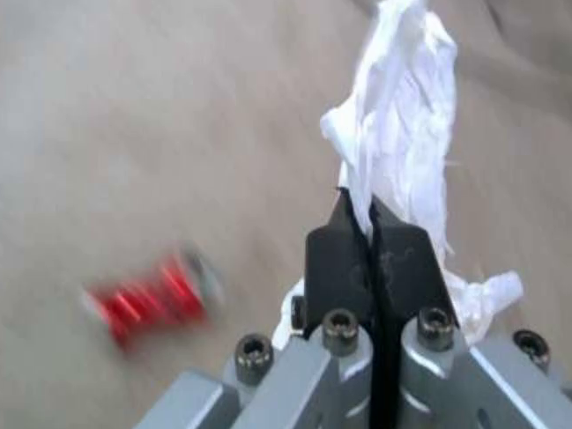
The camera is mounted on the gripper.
the spot at [45, 336] camera depth - 51.5 cm
distance from camera to the spot at [73, 122] - 78.1 cm
more distant of the spot at [276, 238] / the spot at [486, 77] - the spot at [486, 77]
3D distance between the spot at [276, 238] and the spot at [300, 48] - 40.6 cm
the spot at [48, 1] distance from viewpoint - 112.7 cm
distance from the spot at [48, 1] to the spot at [45, 336] - 85.4 cm
the spot at [300, 48] depth - 86.1 cm
straight-line distance the spot at [486, 77] to the spot at [54, 157] - 73.5 cm
